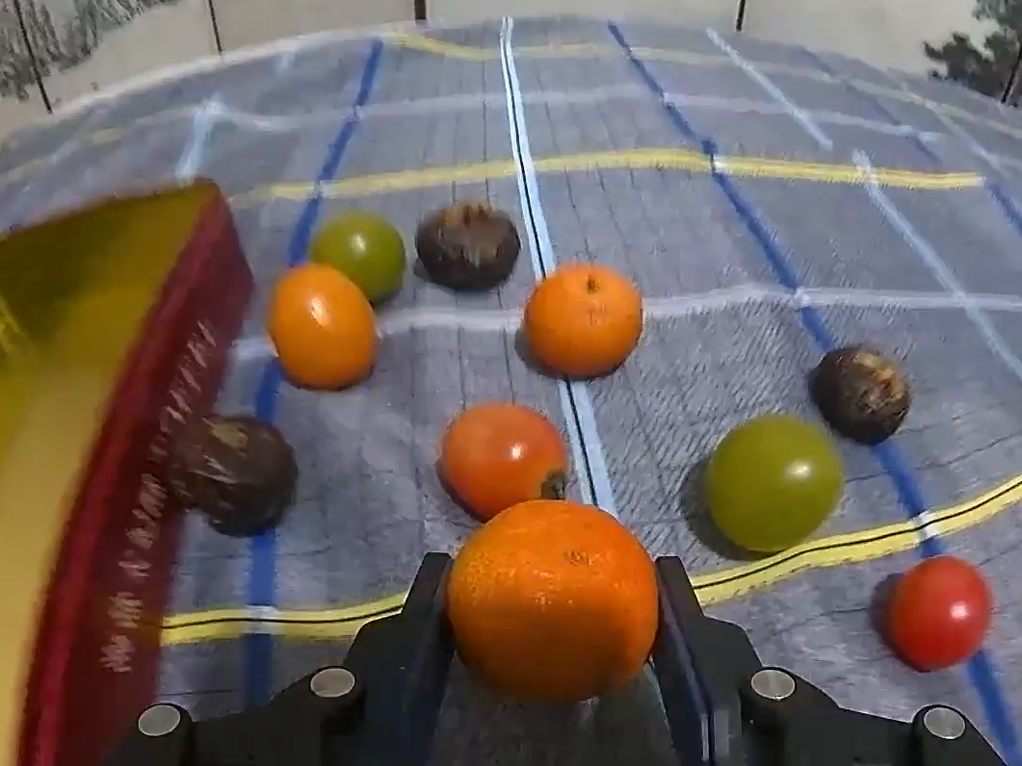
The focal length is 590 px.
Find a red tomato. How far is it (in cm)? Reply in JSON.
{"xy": [938, 613], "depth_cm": 11.7}
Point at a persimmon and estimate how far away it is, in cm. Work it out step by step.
Pixel: (502, 459)
Edges: (439, 477), (561, 436)
Span in pixels = sqrt((561 - 439)**2 + (477 - 436)**2) = 129 px
Physical span ~ 3.3 cm
Depth = focal length * physical span / span in pixels = 590 * 3.3 / 129 = 15.1 cm
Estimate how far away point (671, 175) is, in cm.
27.5
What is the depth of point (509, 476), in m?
0.139
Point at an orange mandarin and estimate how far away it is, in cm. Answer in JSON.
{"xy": [552, 600], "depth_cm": 9.3}
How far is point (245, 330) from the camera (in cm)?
19.9
